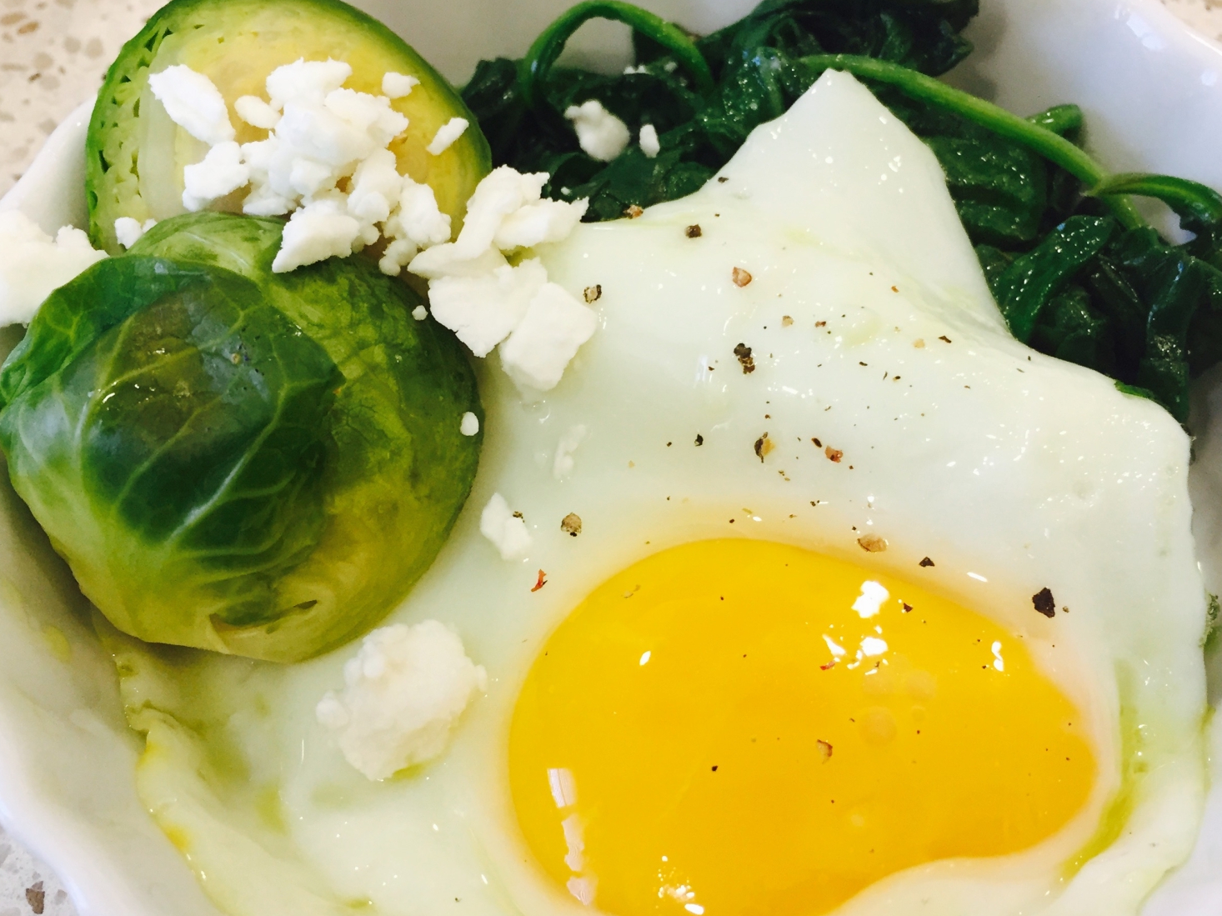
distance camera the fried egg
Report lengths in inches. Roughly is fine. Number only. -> 4
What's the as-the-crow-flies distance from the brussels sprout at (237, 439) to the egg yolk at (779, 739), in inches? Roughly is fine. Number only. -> 2
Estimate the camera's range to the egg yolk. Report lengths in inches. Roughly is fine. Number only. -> 4
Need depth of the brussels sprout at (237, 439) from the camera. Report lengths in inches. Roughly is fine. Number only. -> 4
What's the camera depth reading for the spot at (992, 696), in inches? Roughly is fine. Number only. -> 4
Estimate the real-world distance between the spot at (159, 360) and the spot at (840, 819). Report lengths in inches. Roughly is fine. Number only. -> 2
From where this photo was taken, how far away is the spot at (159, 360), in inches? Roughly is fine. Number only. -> 4
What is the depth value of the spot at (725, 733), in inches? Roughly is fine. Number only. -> 4
